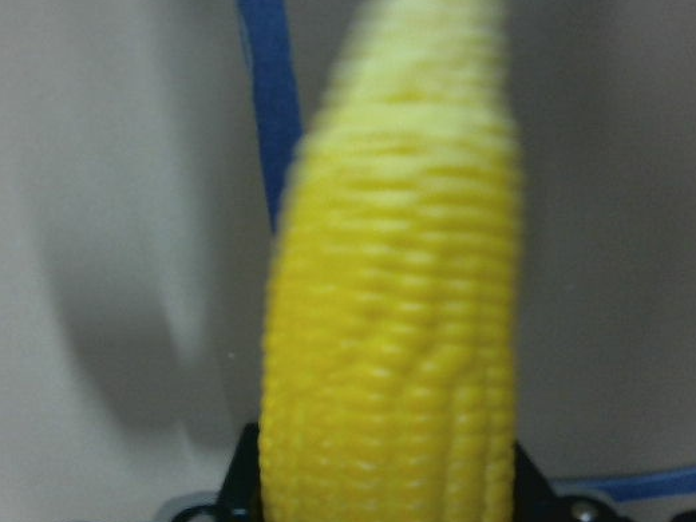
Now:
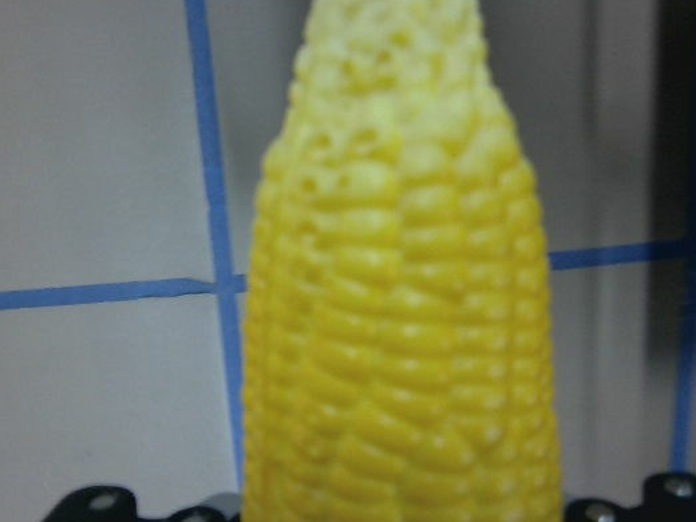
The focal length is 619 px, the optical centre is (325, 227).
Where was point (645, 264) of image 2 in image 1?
out of view
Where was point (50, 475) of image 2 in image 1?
out of view
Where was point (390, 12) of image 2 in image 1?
moved
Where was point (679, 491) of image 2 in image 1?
on the gripper
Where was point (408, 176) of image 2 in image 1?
moved
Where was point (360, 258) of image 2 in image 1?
moved
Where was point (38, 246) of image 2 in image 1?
out of view
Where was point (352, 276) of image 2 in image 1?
moved
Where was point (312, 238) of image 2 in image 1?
moved
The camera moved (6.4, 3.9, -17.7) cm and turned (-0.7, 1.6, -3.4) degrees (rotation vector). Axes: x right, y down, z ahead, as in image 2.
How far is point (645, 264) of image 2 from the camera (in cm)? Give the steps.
Match in image 1: out of view, so can't triangulate
Estimated depth ~ 33.6 cm
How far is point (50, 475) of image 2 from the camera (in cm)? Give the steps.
Match in image 1: out of view, so can't triangulate
Estimated depth ~ 35.9 cm
